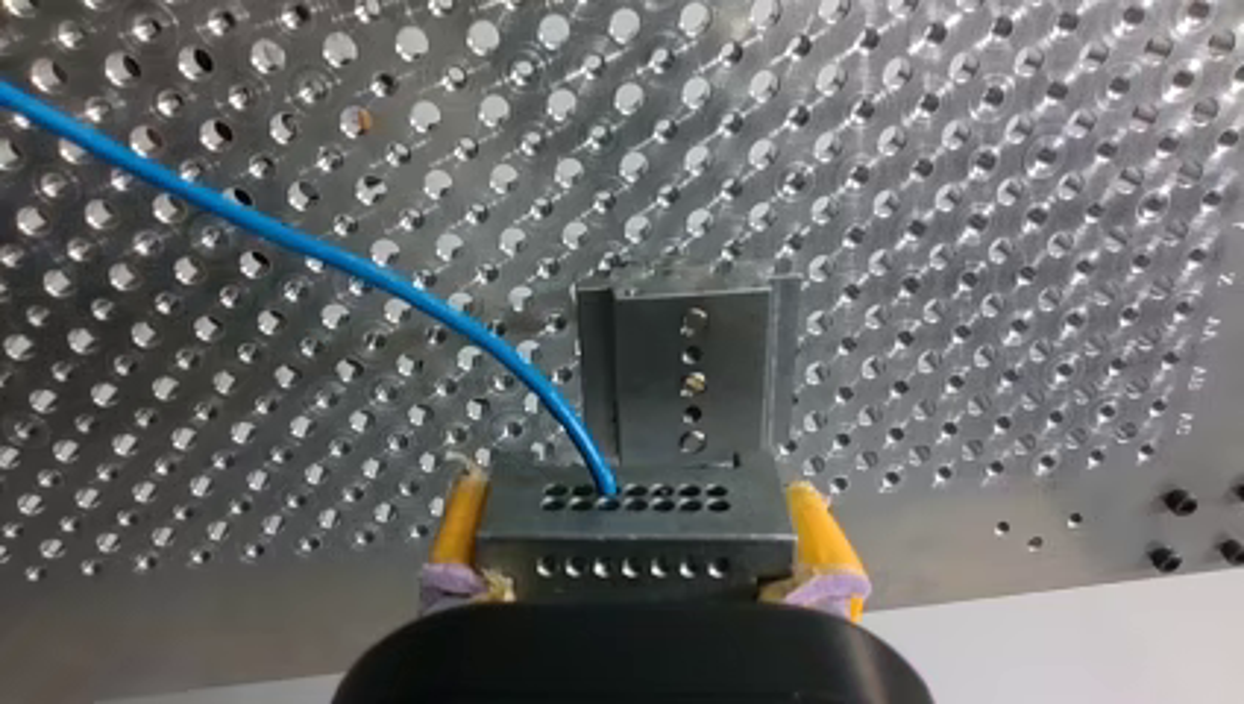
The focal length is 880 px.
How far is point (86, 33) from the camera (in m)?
0.241
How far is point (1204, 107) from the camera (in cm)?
27.6
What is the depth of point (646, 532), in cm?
11.1
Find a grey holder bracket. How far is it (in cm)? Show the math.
Location: (688, 341)
Opposite edges: (582, 370), (793, 362)
Apparent size = sqrt((793 - 582)^2 + (370 - 362)^2) = 211 px
Real size ≈ 4.3 cm
Distance from the camera = focal length * real size / apparent size = 880 * 4.3 / 211 = 17.9 cm
